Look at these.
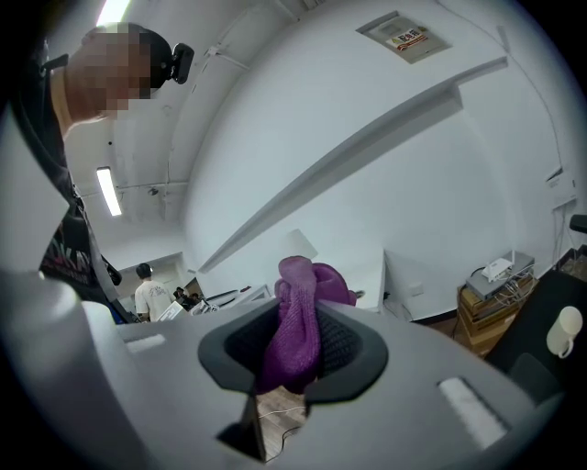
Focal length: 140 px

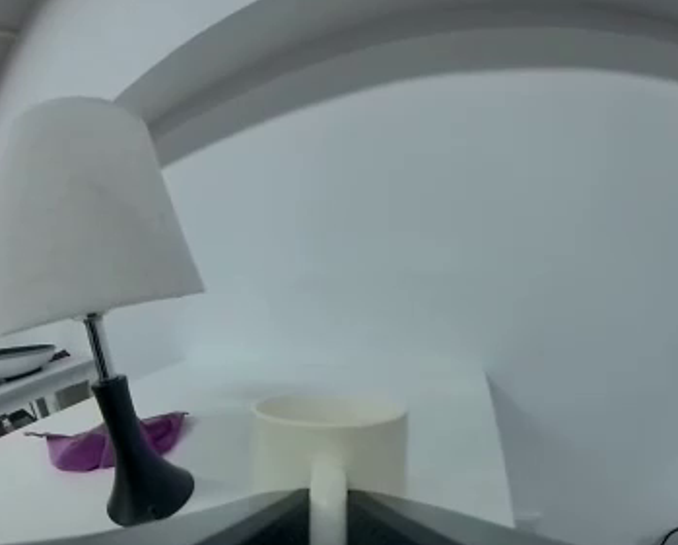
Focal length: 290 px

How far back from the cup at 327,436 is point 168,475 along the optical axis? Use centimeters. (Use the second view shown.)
11

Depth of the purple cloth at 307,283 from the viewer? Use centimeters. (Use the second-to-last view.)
11

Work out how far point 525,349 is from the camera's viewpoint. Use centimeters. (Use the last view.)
44

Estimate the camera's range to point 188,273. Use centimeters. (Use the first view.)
303

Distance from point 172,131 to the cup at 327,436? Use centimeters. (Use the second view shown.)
90

